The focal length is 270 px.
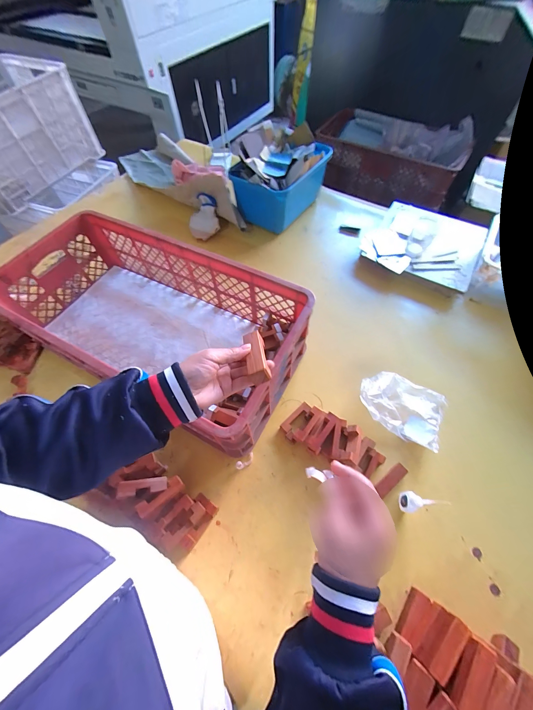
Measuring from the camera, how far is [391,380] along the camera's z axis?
59.9 cm

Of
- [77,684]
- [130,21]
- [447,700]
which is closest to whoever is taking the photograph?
[77,684]

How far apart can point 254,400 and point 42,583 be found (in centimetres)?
28.8

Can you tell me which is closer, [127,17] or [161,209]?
[161,209]

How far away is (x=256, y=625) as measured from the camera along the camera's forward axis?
41.3 cm

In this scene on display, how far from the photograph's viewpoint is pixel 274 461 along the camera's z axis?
54.5 centimetres

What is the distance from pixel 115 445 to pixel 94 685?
16.4 cm

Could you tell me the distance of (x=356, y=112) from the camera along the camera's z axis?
3.983ft

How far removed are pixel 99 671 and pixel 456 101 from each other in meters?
1.859

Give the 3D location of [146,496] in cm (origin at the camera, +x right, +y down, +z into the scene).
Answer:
(-20.8, 24.5, 46.5)

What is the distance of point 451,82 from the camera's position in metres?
1.112

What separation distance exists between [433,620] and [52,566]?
0.499 m

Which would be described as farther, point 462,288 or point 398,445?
point 462,288

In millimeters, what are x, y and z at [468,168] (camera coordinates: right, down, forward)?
(997, -918, 1326)

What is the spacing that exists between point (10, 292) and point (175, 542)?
639 mm

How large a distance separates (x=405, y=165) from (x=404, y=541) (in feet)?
4.290

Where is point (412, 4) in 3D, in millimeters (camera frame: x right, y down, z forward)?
(526, -1263, 969)

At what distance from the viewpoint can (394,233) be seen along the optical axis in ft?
2.615

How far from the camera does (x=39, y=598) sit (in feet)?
0.527

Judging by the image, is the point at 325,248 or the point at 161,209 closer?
the point at 325,248

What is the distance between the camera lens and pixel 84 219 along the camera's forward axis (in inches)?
26.40

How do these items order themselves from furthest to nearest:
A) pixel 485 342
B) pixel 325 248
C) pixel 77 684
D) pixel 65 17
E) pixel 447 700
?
pixel 65 17
pixel 325 248
pixel 485 342
pixel 447 700
pixel 77 684

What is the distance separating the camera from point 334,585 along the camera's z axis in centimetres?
23.2
